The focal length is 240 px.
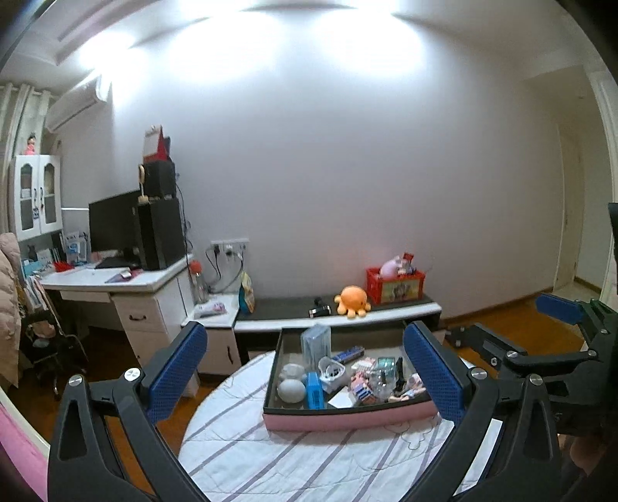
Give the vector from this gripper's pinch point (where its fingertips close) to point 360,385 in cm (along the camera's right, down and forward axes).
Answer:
(9.1, 17.6, 20.3)

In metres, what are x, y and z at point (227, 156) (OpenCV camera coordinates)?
(-0.460, -0.588, 1.311)

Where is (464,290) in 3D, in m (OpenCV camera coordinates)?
(1.315, 0.297, 1.608)

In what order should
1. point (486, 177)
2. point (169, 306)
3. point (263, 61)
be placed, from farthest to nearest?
point (486, 177), point (263, 61), point (169, 306)

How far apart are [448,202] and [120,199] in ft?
7.27

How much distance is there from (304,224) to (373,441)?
126.3 cm

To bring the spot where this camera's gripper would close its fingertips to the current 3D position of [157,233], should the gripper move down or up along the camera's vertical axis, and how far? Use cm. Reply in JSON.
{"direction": "up", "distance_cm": 13.9}

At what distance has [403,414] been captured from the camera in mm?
281

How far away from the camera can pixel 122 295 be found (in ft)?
2.97

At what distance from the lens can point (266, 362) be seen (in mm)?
475

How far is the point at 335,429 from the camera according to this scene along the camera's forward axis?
29.1cm

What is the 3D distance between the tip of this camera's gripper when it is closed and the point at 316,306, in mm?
1271

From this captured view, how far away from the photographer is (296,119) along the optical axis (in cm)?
128.1

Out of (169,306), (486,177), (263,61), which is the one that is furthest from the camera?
(486,177)

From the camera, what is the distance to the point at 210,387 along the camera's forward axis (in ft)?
3.91

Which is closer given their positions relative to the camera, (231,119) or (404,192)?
(231,119)

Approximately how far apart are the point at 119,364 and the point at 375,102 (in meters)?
2.58

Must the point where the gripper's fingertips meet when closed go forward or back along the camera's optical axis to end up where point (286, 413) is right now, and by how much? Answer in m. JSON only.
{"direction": "forward", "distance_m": 0.156}

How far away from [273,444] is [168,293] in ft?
3.31

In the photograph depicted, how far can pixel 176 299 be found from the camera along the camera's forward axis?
1123 millimetres

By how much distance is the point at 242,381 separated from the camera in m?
0.41

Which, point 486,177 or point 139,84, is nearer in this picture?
point 139,84

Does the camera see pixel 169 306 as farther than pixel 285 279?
No

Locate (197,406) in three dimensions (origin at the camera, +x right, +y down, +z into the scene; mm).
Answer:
(-597, 859, 1036)

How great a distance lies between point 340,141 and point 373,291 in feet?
3.10

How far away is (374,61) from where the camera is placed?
118.8cm

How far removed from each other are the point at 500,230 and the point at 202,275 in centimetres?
237.1
